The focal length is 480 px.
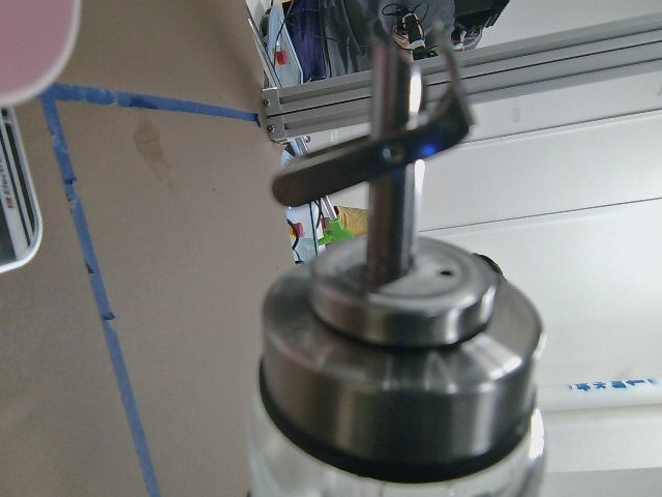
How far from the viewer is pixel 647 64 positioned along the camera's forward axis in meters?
0.526

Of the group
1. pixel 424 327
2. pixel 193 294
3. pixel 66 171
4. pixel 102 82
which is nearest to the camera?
pixel 424 327

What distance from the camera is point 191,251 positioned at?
0.385 metres

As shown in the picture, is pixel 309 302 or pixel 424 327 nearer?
pixel 424 327

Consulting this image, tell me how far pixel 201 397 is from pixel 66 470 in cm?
14.0

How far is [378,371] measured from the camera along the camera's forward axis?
14.6 centimetres

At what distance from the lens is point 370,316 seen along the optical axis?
0.153m

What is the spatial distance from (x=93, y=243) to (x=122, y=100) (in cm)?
10.7

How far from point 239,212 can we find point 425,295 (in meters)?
0.364

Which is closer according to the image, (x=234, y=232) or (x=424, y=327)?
(x=424, y=327)

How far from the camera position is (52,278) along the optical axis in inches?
9.46

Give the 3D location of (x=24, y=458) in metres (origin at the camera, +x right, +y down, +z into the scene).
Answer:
(-0.136, 0.093, 0.210)

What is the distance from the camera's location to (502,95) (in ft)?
1.844

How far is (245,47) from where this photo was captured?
58.5 centimetres

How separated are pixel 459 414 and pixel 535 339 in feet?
0.156

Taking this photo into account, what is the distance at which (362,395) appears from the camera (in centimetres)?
14.4

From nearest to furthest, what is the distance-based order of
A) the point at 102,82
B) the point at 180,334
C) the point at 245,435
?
the point at 102,82 < the point at 180,334 < the point at 245,435

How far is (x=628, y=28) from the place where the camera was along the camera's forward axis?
0.518 m

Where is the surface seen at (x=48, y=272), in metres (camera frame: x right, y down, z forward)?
(-0.141, 0.013, 0.238)

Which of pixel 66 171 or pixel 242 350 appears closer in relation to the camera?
pixel 66 171

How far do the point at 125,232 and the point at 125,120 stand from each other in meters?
0.078

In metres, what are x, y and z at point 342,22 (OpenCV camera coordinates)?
(0.034, -0.715, 1.522)
